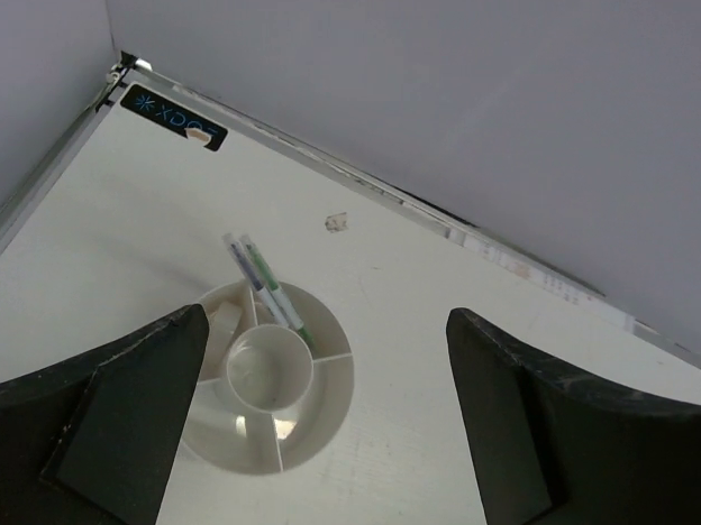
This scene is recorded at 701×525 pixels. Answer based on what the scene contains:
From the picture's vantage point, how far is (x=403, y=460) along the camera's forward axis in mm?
444

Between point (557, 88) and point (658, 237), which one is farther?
point (658, 237)

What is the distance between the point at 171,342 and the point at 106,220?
0.353m

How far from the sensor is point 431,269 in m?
0.535

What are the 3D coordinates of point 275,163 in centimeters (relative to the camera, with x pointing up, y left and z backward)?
(11.4, 8.6, -50.5)

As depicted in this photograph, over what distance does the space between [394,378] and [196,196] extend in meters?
0.284

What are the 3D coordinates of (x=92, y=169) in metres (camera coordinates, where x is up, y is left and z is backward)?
(0.091, 0.254, -0.427)

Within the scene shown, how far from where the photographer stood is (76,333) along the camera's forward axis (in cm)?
37.5

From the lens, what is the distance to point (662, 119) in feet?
1.263

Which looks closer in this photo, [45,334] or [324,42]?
[45,334]

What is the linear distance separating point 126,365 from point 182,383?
36mm

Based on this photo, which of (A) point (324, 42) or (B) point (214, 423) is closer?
(B) point (214, 423)

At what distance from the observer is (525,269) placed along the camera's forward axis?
1.982ft

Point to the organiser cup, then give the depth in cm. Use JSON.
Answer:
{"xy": [327, 408], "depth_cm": 37.2}

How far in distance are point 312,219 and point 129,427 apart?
1.343ft

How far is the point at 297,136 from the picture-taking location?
21.42 inches

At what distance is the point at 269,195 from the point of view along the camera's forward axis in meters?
0.488

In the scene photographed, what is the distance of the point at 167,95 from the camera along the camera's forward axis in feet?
1.607
